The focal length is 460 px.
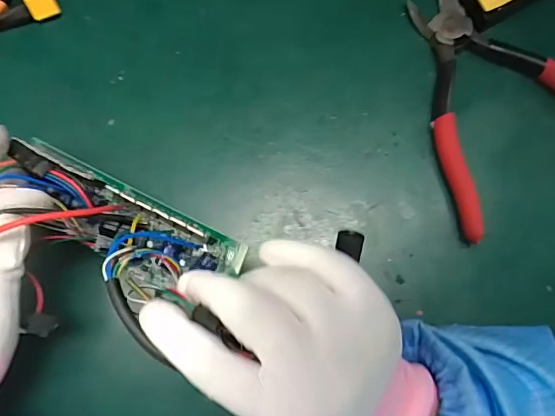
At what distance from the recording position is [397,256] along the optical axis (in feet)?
1.023

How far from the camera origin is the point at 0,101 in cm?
33.2

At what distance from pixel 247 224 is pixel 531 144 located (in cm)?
20.7

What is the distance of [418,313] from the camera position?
0.307 metres

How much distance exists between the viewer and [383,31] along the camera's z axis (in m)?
0.341

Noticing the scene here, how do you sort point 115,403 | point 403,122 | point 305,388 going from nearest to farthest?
point 305,388 → point 115,403 → point 403,122

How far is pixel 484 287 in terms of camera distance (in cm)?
30.6

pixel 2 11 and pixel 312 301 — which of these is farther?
pixel 2 11

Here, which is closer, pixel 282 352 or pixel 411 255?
pixel 282 352

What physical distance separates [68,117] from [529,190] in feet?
1.055

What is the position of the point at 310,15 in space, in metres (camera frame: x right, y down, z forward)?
(0.024, -0.137, 0.346)

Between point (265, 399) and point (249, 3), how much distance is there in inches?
11.01

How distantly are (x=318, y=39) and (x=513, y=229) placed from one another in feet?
0.625

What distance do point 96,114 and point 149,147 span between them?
0.147ft

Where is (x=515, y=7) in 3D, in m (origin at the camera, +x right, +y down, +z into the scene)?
(0.168, -0.141, 0.338)

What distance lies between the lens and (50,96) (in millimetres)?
334

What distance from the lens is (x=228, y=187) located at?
31.9 cm

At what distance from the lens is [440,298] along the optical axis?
12.05 inches

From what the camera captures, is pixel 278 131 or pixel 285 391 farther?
pixel 278 131

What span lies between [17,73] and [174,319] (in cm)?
24.7

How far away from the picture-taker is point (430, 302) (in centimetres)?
30.7

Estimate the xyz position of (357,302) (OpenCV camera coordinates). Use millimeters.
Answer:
(34, 40, 190)

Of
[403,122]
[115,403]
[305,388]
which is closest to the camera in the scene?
[305,388]
